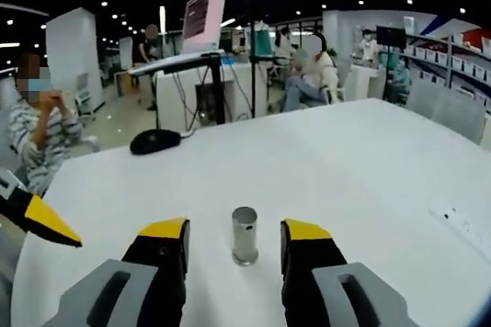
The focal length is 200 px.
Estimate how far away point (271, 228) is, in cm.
19.4
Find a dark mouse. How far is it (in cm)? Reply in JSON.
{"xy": [155, 141], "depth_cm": 36.9}
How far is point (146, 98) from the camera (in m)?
3.402
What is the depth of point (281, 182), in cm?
26.8
